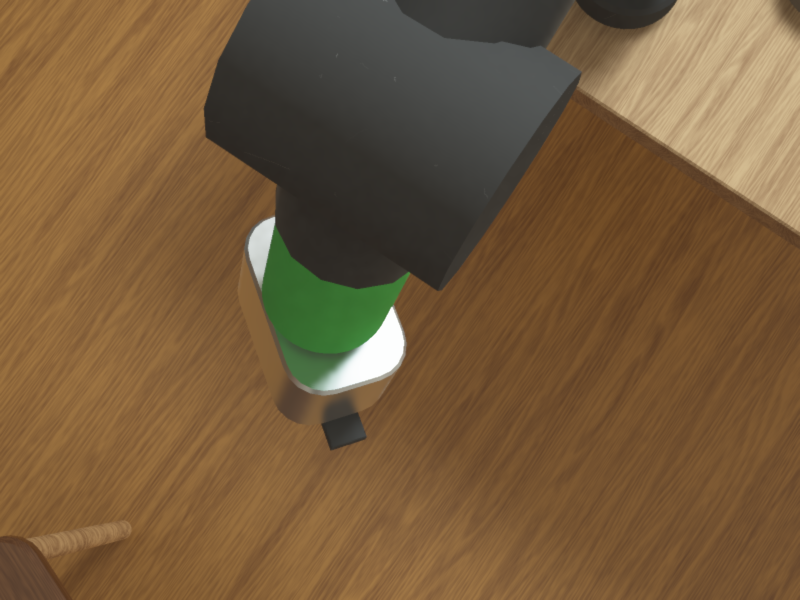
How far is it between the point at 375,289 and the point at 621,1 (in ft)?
1.96

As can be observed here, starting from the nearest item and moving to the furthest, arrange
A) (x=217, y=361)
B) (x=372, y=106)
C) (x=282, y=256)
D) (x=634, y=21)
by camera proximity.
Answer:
(x=372, y=106)
(x=282, y=256)
(x=634, y=21)
(x=217, y=361)

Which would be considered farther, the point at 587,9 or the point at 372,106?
the point at 587,9

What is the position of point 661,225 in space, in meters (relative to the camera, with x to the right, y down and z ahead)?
(0.405, -0.115, 1.659)

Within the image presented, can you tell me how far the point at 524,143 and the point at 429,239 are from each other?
0.120 ft

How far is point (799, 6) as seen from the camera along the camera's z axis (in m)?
0.92

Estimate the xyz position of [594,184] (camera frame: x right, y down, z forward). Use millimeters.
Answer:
(303, -180, 1669)

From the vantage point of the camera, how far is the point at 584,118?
1685 mm

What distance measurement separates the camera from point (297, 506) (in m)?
1.59

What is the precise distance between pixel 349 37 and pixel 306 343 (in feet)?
0.58

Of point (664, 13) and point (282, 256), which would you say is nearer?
point (282, 256)

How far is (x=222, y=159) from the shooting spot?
1673 millimetres

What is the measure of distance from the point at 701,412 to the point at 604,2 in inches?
34.75

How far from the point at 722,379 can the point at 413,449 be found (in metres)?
0.48

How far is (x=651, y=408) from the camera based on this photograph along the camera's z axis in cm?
161.5

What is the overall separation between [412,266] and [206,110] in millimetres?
73

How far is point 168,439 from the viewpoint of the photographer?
160.6 centimetres

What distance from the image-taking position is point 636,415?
161.4 centimetres

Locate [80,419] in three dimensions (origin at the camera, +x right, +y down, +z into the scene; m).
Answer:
(-0.481, 0.180, 1.610)

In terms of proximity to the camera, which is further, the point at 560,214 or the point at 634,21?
the point at 560,214

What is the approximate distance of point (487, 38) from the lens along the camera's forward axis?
0.946 feet

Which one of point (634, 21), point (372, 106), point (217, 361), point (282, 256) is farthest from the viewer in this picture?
point (217, 361)

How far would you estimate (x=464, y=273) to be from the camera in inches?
64.81
